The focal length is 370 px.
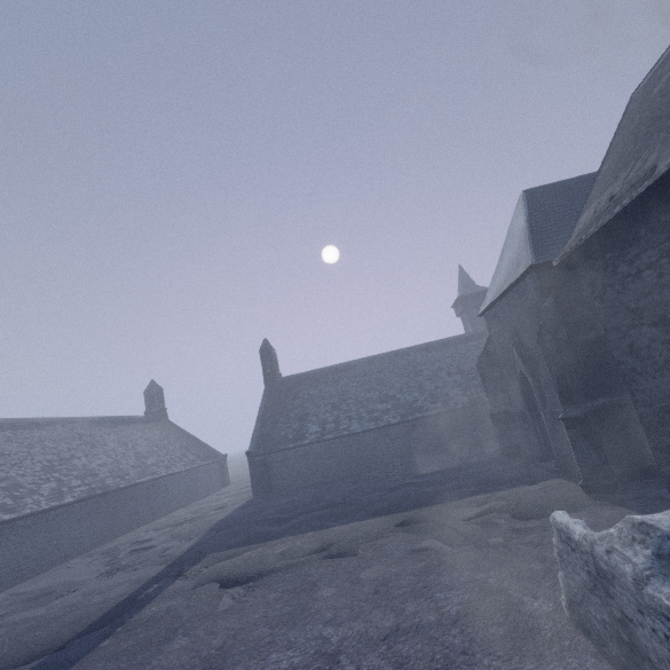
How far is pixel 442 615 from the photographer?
6575 millimetres

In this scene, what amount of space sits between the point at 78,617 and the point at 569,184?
80.7 feet

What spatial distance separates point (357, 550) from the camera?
10.9m

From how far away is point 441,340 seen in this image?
3379cm

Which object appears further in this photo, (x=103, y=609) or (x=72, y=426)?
(x=72, y=426)

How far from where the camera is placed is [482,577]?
24.8 ft

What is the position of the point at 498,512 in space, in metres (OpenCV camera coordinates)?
(5.14, 5.56, 11.23)

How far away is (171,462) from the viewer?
32.8m

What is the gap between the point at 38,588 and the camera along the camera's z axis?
1559 centimetres

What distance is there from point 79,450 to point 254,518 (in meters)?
16.0

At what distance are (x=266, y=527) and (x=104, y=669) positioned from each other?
9322 millimetres

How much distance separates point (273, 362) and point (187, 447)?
13267mm

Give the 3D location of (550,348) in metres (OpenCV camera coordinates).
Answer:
(7.07, 0.46, 11.77)

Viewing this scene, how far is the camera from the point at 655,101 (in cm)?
929

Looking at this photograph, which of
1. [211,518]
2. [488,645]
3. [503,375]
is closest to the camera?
[488,645]

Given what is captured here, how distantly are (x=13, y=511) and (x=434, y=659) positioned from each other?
71.7 feet

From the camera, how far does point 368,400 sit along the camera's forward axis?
29367 mm

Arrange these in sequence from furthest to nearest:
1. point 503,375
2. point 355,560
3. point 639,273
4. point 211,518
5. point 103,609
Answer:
point 211,518
point 503,375
point 103,609
point 355,560
point 639,273

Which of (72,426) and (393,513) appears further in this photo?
(72,426)

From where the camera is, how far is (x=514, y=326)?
1579 cm

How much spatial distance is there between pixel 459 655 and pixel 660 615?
345 centimetres

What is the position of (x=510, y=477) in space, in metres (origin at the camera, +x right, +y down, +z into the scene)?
(7.43, 6.01, 15.18)

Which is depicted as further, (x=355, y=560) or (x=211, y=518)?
(x=211, y=518)
